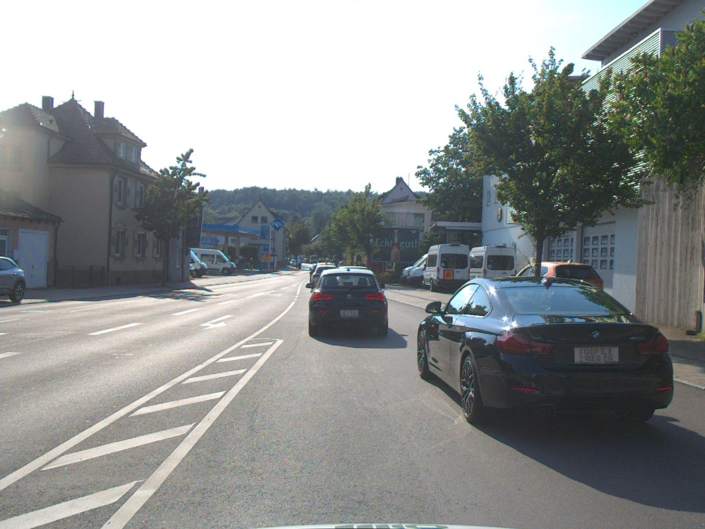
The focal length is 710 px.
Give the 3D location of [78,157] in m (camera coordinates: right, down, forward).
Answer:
(-15.70, -5.86, 40.73)

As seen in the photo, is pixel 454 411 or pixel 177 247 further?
pixel 177 247

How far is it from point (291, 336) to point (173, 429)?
912cm

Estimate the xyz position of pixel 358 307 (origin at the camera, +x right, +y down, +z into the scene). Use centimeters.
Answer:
(13, 86, 1497)

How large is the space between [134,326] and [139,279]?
93.1 feet

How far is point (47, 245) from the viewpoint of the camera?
33631 mm

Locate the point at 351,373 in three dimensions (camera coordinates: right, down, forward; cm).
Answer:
(-2, 149, 1028)

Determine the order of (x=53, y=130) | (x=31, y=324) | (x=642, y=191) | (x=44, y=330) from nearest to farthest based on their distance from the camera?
(x=44, y=330)
(x=31, y=324)
(x=642, y=191)
(x=53, y=130)

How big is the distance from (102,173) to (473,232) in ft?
95.4

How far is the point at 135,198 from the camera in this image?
143 feet

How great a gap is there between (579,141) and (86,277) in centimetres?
3043

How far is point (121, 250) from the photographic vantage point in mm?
42281

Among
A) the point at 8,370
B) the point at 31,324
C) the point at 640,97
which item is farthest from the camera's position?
the point at 31,324

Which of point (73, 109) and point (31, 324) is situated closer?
point (31, 324)

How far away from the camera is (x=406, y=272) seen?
5123 cm

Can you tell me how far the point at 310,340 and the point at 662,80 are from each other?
807cm

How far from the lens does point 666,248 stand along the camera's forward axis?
806 inches

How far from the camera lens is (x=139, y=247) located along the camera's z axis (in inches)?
1779

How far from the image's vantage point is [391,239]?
57029 mm

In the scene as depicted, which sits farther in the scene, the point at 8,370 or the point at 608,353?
the point at 8,370

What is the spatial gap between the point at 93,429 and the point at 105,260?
116 ft

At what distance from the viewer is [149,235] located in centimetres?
4620

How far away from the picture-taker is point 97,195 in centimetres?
4008
